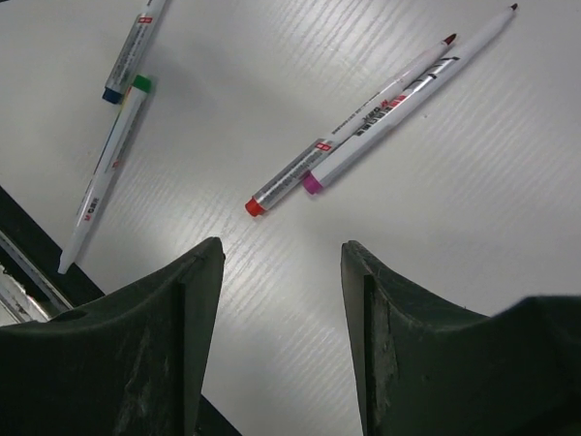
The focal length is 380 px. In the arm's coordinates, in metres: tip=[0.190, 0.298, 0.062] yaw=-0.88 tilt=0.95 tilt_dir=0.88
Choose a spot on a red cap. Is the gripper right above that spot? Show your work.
Red cap: at (253, 207)
Going straight down, the gripper lands at: (315, 237)
Error right in the picture ≈ -0.031 m
Error up in the picture ≈ 0.015 m
Picture right, in the arm's axes = (cos(yaw), sin(yaw)) = (cos(-0.88), sin(-0.88)) = (0.637, -0.771)
Picture up, in the arm's axes = (-sin(yaw), cos(yaw)) = (0.771, 0.637)
Move = error right * picture right + error up * picture up = -0.031 * (0.637, -0.771) + 0.015 * (0.771, 0.637) = (-0.008, 0.033) m
New position = tip + move = (0.190, 0.298) + (-0.008, 0.033) = (0.182, 0.331) m
Distance to move = sqrt((-0.008)^2 + 0.033^2) = 0.034 m
Lined up (within 0.02 m)? 0.034 >= 0.02, so no
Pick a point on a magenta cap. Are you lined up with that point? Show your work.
Magenta cap: at (313, 186)
Going straight down, the gripper lands at: (315, 237)
Error right in the picture ≈ 0.001 m
Error up in the picture ≈ 0.026 m
Picture right, in the arm's axes = (cos(yaw), sin(yaw)) = (cos(-0.88), sin(-0.88)) = (0.637, -0.771)
Picture up, in the arm's axes = (-sin(yaw), cos(yaw)) = (0.771, 0.637)
Move = error right * picture right + error up * picture up = 0.001 * (0.637, -0.771) + 0.026 * (0.771, 0.637) = (0.021, 0.016) m
New position = tip + move = (0.190, 0.298) + (0.021, 0.016) = (0.211, 0.314) m
Distance to move = sqrt(0.021^2 + 0.016^2) = 0.026 m
Lined up (within 0.02 m)? 0.026 >= 0.02, so no
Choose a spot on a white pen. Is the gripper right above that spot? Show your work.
White pen: at (115, 145)
Going straight down, the gripper lands at: (315, 237)
Error right in the picture ≈ -0.115 m
Error up in the picture ≈ 0.051 m
Picture right, in the arm's axes = (cos(yaw), sin(yaw)) = (cos(-0.88), sin(-0.88)) = (0.637, -0.771)
Picture up, in the arm's axes = (-sin(yaw), cos(yaw)) = (0.771, 0.637)
Move = error right * picture right + error up * picture up = -0.115 * (0.637, -0.771) + 0.051 * (0.771, 0.637) = (-0.034, 0.121) m
New position = tip + move = (0.190, 0.298) + (-0.034, 0.121) = (0.156, 0.419) m
Distance to move = sqrt((-0.034)^2 + 0.121^2) = 0.126 m
Lined up (within 0.02 m)? 0.126 >= 0.02, so no
